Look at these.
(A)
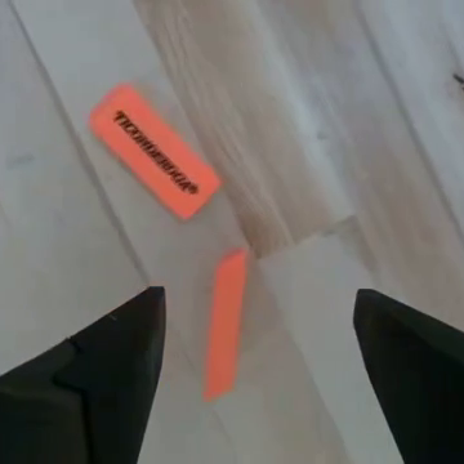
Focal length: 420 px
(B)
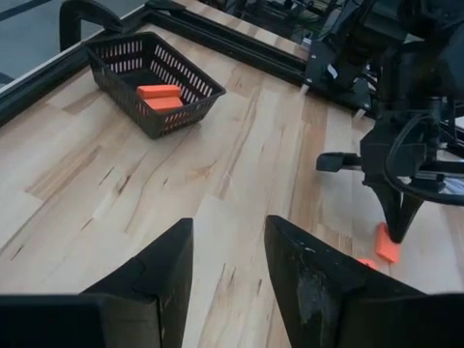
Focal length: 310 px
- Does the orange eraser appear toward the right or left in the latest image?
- Right.
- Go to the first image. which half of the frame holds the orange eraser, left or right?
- Left.
